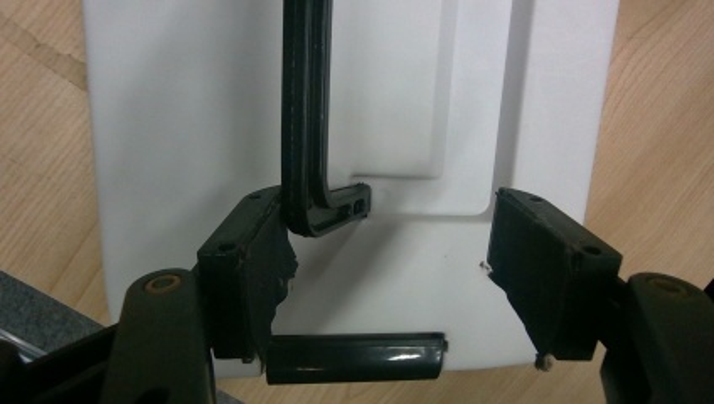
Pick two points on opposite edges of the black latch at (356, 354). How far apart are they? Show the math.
True size ≈ 1.8 cm
Endpoints: (356, 334), (357, 381)
Apparent size = √((357 - 356)² + (381 - 334)²) = 47 px
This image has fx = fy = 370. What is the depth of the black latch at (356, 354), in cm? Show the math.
Distance from the camera = focal length × true size / apparent size = 370 × 1.8 / 47 = 14.2 cm
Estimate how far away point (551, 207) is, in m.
0.09
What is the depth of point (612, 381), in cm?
6.6
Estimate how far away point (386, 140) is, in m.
0.14
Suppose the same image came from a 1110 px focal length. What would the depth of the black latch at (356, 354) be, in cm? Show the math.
Distance from the camera = focal length × true size / apparent size = 1110 × 1.8 / 47 = 42.5 cm
